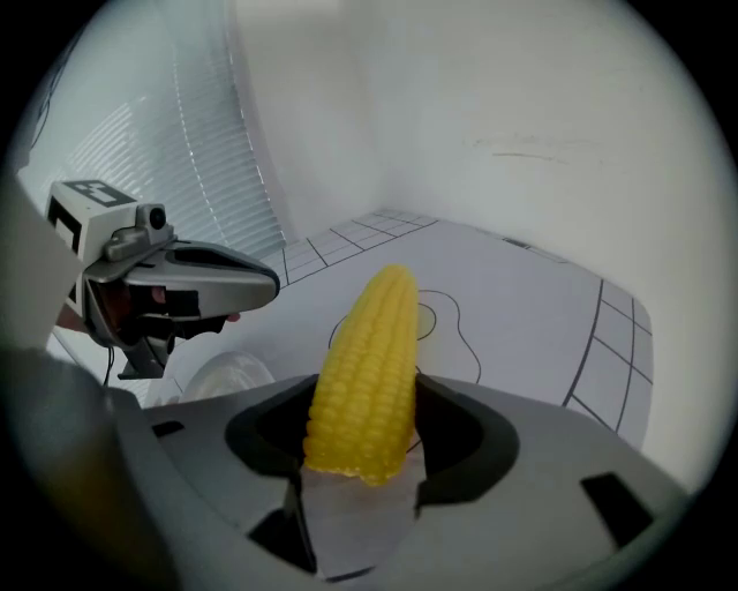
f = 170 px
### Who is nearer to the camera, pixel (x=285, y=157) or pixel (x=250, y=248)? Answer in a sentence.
The closer one is pixel (x=285, y=157).

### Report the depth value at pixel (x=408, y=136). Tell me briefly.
28.7 centimeters.

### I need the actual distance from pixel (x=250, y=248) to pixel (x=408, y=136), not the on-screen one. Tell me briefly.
Around 45.6 centimeters.

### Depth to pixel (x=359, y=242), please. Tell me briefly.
32.1 centimeters.

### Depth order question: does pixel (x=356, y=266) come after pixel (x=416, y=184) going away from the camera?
No

